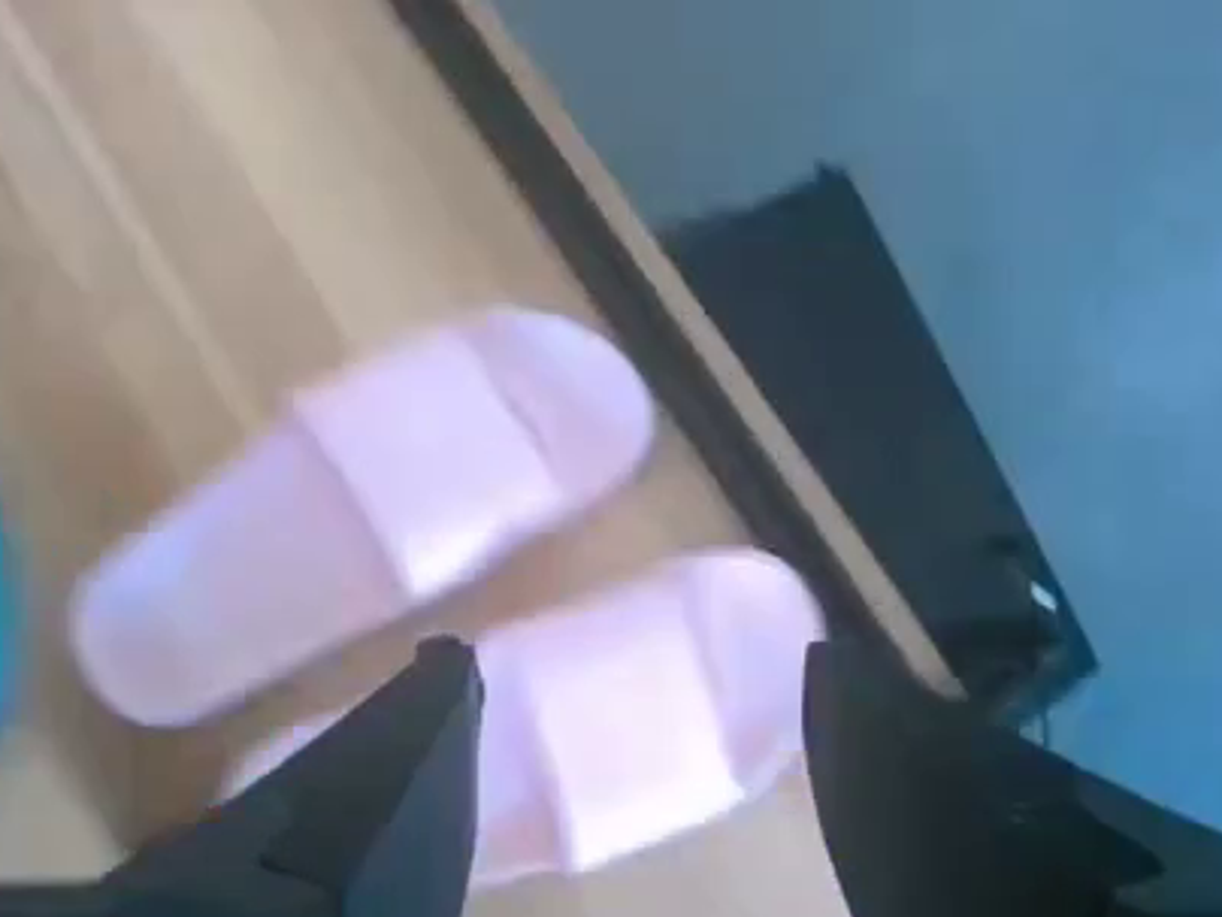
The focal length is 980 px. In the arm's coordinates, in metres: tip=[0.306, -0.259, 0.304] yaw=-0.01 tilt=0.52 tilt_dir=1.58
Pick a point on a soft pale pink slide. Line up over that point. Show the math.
Soft pale pink slide: at (645, 682)
Going straight down, the gripper lands at: (559, 704)
Error right in the picture ≈ 0.034 m
Error up in the picture ≈ 0.008 m
Picture right, in the arm's axes = (cos(yaw), sin(yaw)) = (cos(-0.01), sin(-0.01)) = (1.000, -0.010)
Picture up, in the arm's axes = (-sin(yaw), cos(yaw)) = (0.010, 1.000)
Move = error right × picture right + error up × picture up = 0.034 × (1.000, -0.010) + 0.008 × (0.010, 1.000) = (0.034, 0.008) m
Target = tip + move = (0.306, -0.259) + (0.034, 0.008) = (0.340, -0.251) m
Distance to move = √(0.034² + 0.008²) = 0.035 m
Lined up already (within 0.02 m)? 0.035 ≥ 0.02, so no
